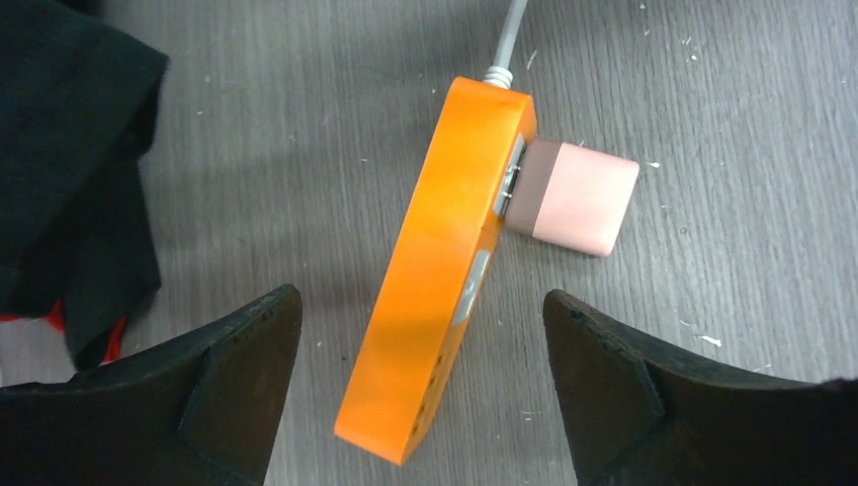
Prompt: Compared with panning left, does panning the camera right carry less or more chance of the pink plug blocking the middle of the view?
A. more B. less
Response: A

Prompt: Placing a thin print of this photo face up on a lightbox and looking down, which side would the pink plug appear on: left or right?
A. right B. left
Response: A

